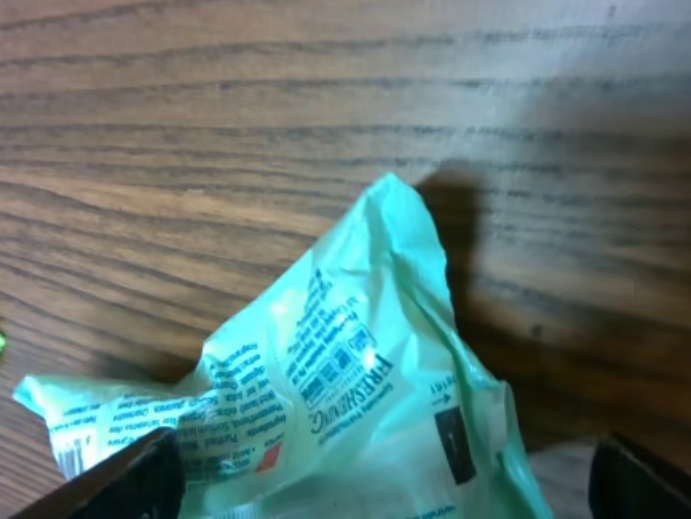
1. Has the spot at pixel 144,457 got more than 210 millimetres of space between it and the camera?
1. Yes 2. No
2
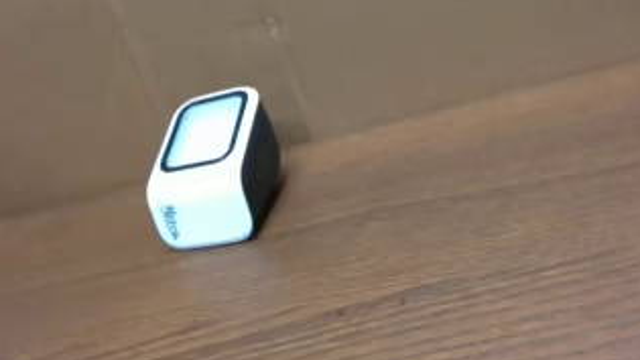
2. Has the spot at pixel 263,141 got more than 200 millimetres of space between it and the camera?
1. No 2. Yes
2
